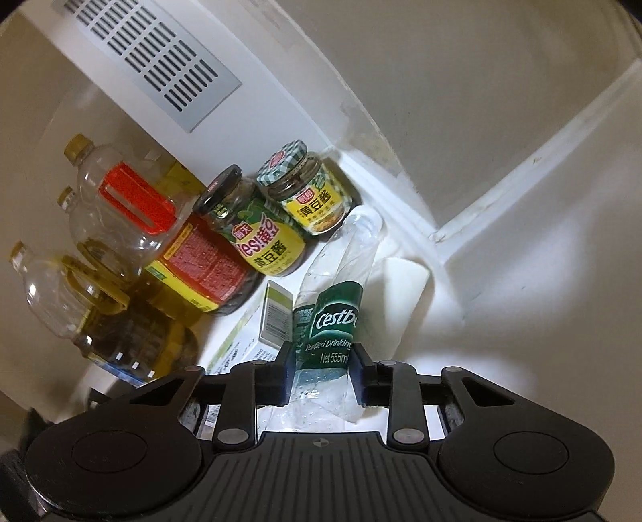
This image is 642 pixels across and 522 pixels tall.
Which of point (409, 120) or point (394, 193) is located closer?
point (409, 120)

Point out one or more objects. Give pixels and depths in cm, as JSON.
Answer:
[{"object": "counter", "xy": [428, 348], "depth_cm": 17.8}, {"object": "box", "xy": [273, 317], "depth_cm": 18.7}, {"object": "bottle", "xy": [332, 317], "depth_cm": 14.2}]

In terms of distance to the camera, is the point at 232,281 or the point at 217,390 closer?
the point at 217,390

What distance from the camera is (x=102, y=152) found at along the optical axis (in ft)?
0.79

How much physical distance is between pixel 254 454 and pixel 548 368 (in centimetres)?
15.3

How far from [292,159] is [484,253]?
0.613ft

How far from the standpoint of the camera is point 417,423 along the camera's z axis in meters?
0.06

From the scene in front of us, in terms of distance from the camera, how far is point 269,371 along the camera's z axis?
9.6 cm

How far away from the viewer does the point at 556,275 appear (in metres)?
0.14

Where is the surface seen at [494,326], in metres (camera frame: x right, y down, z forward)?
(0.105, 0.031, 0.156)

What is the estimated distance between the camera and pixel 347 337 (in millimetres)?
133

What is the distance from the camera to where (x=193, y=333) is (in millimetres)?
384

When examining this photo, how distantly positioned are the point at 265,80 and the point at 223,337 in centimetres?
30.3

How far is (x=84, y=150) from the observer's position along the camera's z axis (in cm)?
23.7

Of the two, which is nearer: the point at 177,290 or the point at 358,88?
the point at 358,88

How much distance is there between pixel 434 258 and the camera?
15.4 cm

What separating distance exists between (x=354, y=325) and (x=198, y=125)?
28.4 cm

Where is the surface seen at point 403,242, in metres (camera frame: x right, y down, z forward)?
(0.063, -0.024, 0.218)
